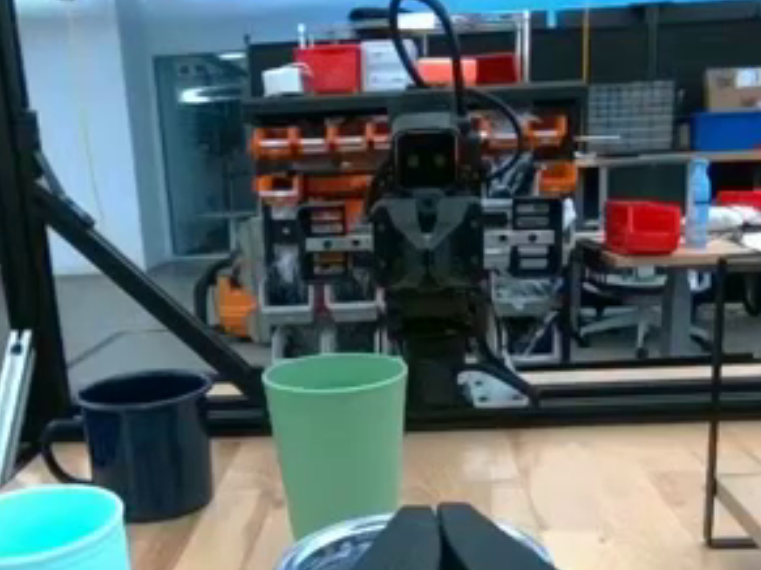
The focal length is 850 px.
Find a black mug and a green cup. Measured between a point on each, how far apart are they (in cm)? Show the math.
Black mug: pixel (173, 440), depth ~ 59.2 cm
Green cup: pixel (320, 411), depth ~ 46.6 cm
Difference in the image plane ~ 10.9 cm
Depth difference = 59.2 - 46.6 = 12.6 cm
Distance = sqrt(difference in the image plane**2 + depth difference**2) = sqrt(10.9**2 + 12.6**2) = 16.7 cm
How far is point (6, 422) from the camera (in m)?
0.714
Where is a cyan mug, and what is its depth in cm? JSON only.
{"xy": [22, 560], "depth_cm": 35.5}
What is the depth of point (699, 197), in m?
2.331
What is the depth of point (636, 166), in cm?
428.3
